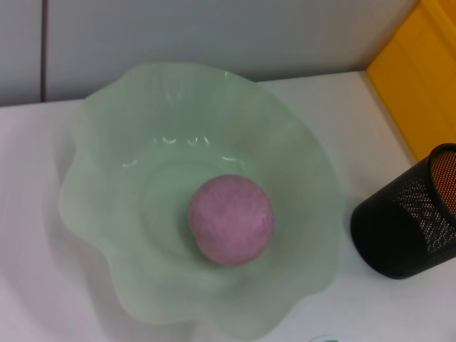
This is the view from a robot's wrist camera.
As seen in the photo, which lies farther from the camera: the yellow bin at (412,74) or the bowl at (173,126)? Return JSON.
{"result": "yellow bin"}
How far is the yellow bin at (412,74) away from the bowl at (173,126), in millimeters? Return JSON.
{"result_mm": 270}
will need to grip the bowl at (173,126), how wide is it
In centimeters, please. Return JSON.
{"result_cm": 19.9}
